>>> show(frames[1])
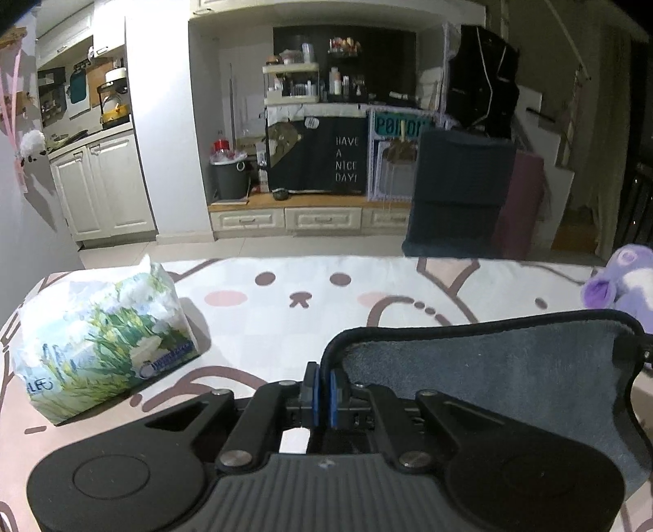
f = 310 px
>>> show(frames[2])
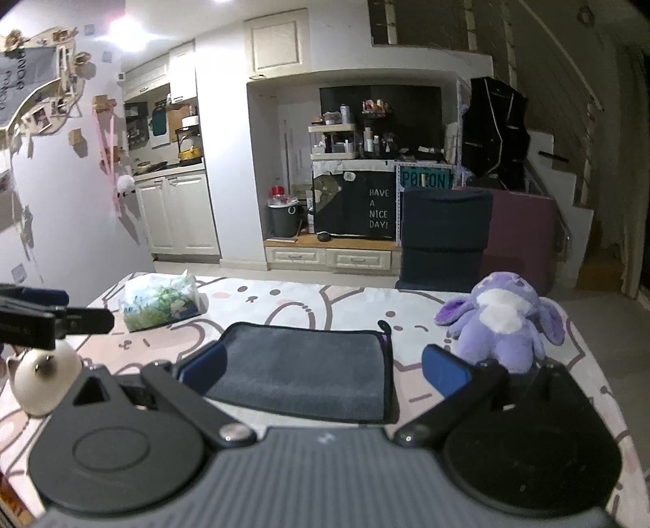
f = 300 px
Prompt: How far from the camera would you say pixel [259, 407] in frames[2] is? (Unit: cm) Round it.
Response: 39 centimeters

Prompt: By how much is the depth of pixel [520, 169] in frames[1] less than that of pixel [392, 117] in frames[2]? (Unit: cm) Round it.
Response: 52 centimeters

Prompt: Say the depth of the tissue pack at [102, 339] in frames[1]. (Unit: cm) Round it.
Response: 19 centimeters

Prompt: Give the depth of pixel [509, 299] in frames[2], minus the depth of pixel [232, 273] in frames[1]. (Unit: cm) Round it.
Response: 9 centimeters

